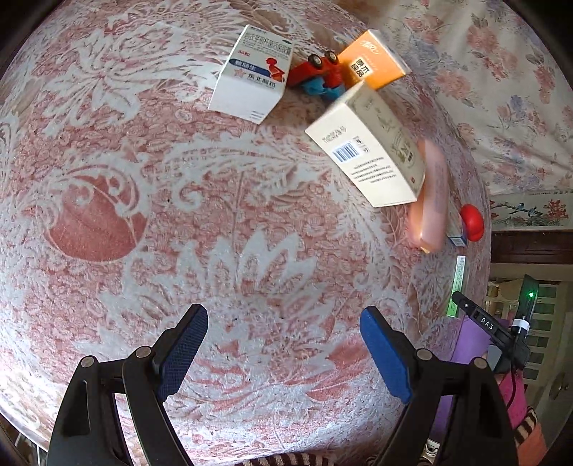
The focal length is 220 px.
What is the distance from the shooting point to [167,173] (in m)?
0.116

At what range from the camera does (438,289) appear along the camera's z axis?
25.3 cm

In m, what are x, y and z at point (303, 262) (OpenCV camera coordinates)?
(0.015, 0.011, 0.157)

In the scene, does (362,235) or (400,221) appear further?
(400,221)

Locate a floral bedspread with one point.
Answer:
[501,90]

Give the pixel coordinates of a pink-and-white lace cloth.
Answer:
(215, 215)

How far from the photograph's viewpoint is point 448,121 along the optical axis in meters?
0.333

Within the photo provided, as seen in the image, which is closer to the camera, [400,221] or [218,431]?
[218,431]

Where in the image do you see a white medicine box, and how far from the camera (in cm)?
[253,77], 9.9 cm

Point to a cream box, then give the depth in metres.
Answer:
[369,151], 0.141 metres

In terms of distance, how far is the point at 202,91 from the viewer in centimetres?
12.2

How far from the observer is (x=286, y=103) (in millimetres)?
152

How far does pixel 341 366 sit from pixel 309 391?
3.6cm

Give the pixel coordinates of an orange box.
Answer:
(374, 59)

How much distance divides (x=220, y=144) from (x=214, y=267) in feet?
0.263

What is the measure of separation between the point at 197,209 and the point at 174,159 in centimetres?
3.6

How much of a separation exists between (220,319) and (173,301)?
0.031 m

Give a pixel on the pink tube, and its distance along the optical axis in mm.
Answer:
[430, 194], 194 mm

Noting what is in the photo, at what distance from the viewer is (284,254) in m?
0.151

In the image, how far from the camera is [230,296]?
134 mm

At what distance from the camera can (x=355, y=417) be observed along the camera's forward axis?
0.604ft

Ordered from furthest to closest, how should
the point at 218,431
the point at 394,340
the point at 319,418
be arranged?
the point at 319,418
the point at 218,431
the point at 394,340

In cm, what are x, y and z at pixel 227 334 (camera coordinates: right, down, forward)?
(-3.6, 5.6, 13.1)
